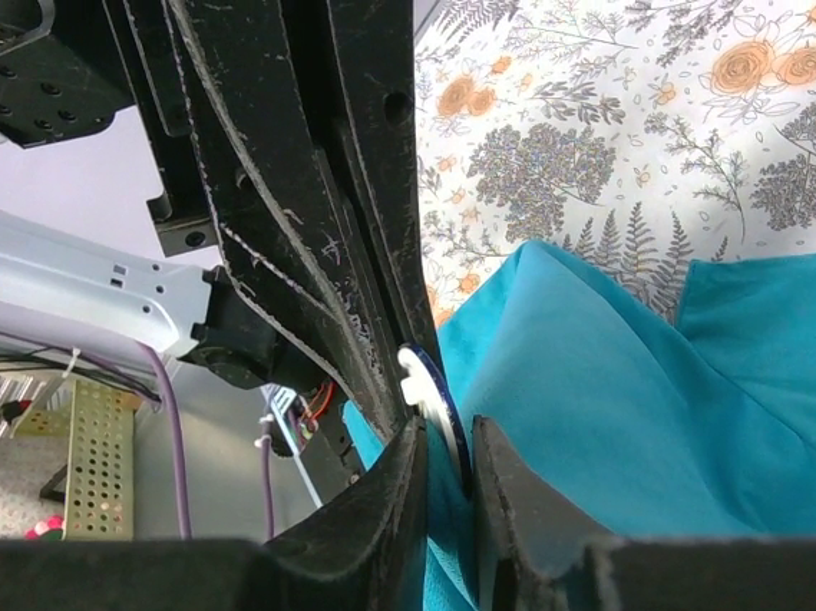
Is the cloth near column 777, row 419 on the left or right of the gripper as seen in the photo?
Right.

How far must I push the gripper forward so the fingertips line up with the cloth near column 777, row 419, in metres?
Around 0.104 m.

